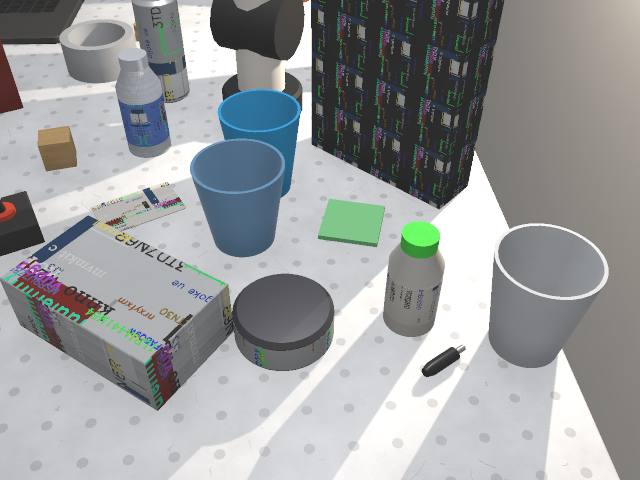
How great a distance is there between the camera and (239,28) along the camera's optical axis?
733 millimetres

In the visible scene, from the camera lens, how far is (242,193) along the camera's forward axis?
567 millimetres

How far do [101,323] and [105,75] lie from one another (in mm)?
500

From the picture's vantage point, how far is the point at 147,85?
2.320ft

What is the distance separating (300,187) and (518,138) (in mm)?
1014

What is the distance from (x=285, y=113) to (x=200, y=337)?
27.8 cm

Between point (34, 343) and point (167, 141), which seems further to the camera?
point (167, 141)

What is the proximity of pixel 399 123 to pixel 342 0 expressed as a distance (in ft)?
0.435

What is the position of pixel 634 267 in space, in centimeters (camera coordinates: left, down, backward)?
(-52.2, 4.6, -108.5)

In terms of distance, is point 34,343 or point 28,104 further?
point 28,104

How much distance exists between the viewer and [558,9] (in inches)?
52.33

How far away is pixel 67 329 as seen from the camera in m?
0.510

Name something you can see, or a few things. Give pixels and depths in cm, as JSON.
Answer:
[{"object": "block", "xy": [57, 148], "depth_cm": 72.4}]

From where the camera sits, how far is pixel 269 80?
0.782m

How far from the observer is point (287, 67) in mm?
927

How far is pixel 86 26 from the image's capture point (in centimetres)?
91.8

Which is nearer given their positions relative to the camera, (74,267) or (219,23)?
(74,267)

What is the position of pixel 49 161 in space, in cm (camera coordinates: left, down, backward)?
(30.3, -8.8, -73.1)
